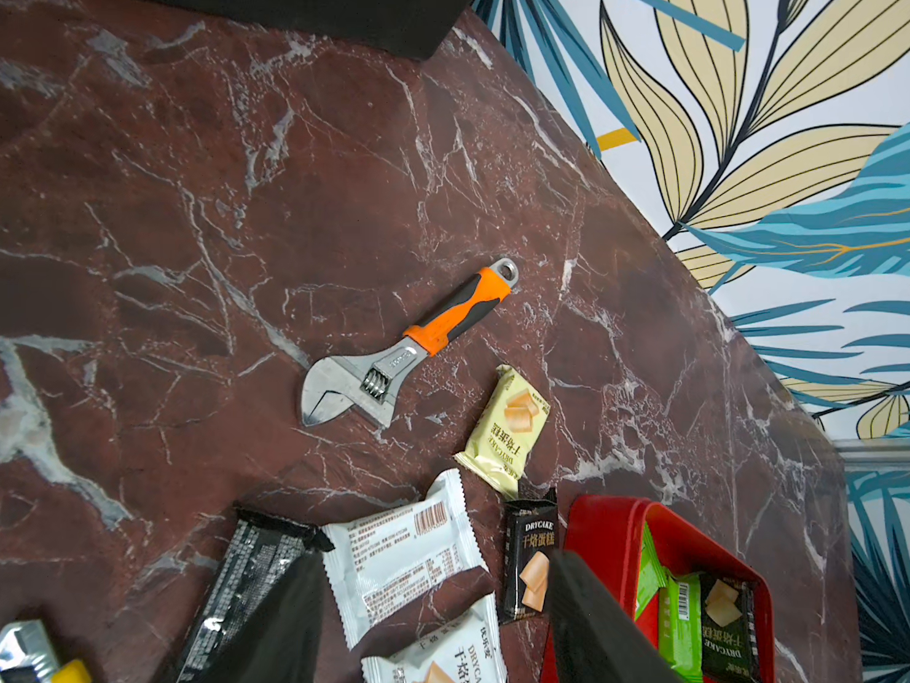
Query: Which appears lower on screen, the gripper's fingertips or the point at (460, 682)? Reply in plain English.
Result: The point at (460, 682) is lower in the 2D image.
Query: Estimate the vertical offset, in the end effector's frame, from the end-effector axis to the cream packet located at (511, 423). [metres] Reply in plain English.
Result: In the end effector's frame, the vertical correction needed to align with the cream packet located at (511, 423) is 0.095m down.
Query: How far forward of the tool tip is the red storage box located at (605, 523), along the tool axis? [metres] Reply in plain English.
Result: The along-axis distance from the fingertips to the red storage box located at (605, 523) works out to 0.144m.
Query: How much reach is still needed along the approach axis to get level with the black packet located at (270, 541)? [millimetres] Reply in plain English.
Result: The black packet located at (270, 541) lies ahead of the gripper tips, along the gripper axis, by 69mm.
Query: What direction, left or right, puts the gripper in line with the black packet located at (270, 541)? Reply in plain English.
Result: With the gripper as reference, the black packet located at (270, 541) sits to the left.
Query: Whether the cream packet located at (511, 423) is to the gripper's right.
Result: yes
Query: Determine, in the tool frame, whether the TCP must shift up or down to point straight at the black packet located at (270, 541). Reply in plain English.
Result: In the gripper frame, pointing straight at the black packet located at (270, 541) requires the gripper to move down.
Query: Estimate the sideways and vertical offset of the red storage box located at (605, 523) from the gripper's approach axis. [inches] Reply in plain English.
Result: In the gripper frame, pointing the fingers straight at the red storage box located at (605, 523) calls for a shift of 4.8in to the right and 6.2in down.
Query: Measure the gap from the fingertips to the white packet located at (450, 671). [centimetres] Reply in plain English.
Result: The separation between the fingertips and the white packet located at (450, 671) measures 18.3cm.
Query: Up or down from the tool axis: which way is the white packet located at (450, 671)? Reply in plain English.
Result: In gripper coordinates, pointing straight at the white packet located at (450, 671) requires the gripper to move down.
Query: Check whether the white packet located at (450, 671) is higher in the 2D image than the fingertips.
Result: No.
